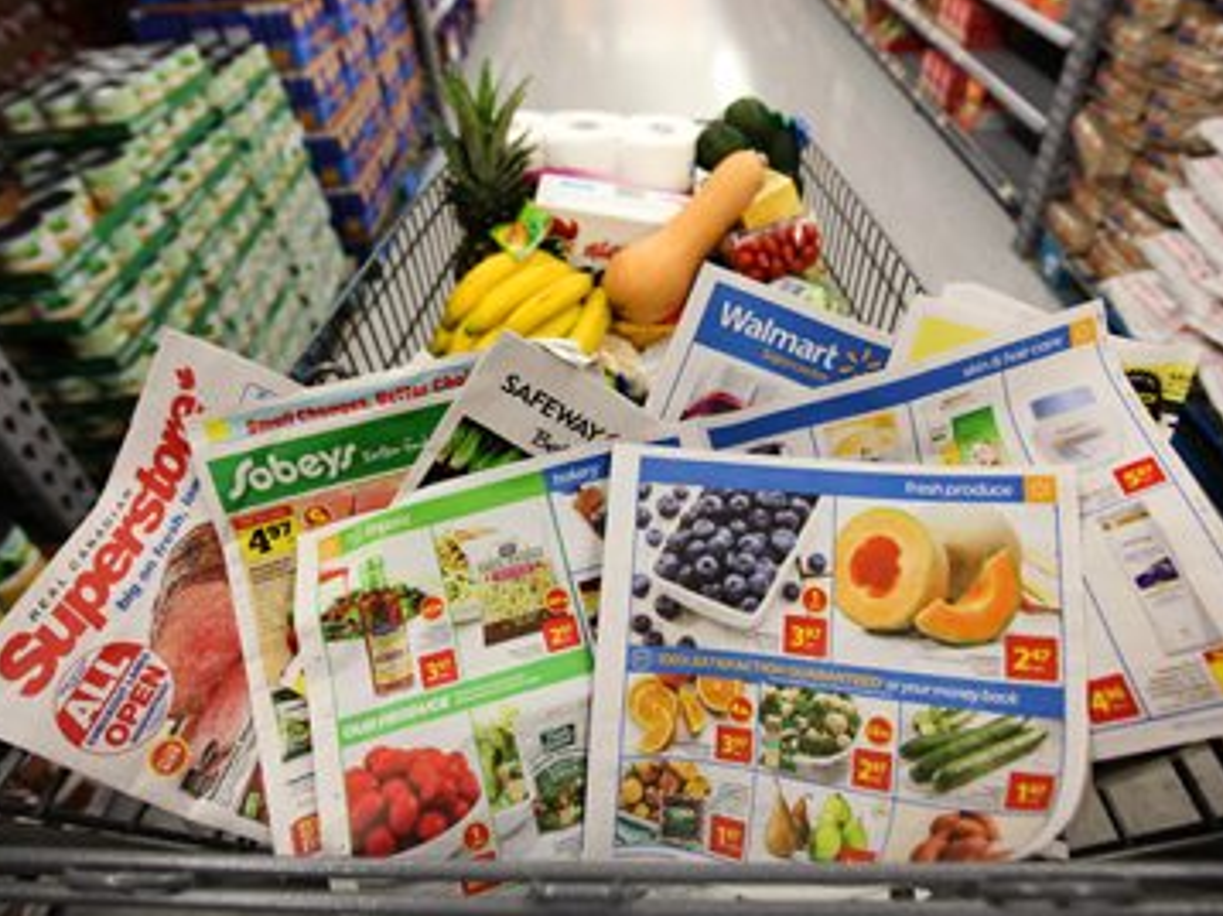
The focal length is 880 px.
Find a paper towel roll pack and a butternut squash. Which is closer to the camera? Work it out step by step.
Paper towel roll pack: pixel (613, 145), depth ≈ 131.0 cm
Butternut squash: pixel (681, 244), depth ≈ 108.6 cm
Compare the depths: 108.6 < 131.0
Answer: butternut squash
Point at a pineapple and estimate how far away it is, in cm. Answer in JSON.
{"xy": [483, 158], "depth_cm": 126.4}
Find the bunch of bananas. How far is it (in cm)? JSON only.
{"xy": [520, 305], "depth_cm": 108.3}
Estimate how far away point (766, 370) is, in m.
0.88
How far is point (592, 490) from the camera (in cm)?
77.7
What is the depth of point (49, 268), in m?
1.29
